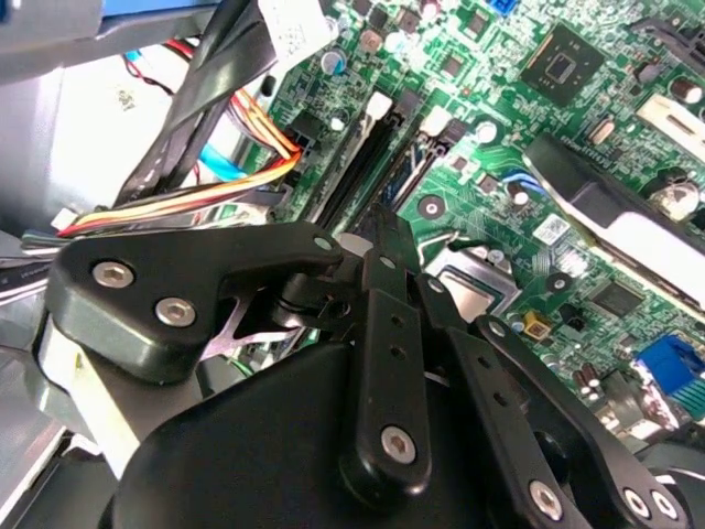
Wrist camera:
Ranking pixel <376, 112> and pixel <75, 189> by distance from the camera, which comes out farther?
Pixel <75, 189>
Depth to pixel <528, 314>, please. Roughly is fine.
9 inches
how far pixel <75, 189> from pixel <489, 302>
Roughly is fine.
9 inches
